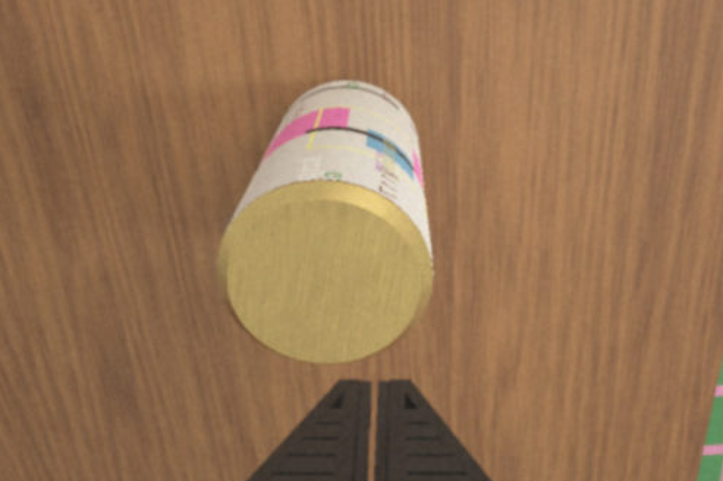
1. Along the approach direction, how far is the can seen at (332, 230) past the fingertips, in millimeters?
69 millimeters more.
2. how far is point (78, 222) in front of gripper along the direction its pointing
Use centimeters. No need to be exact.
About 19 centimeters along the axis.
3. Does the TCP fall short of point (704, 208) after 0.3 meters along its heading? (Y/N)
N
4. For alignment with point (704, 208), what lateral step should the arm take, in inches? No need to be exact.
Approximately 6 inches right.
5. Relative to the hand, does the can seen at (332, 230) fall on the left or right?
Should be left.
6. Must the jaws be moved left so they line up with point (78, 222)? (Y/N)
Y
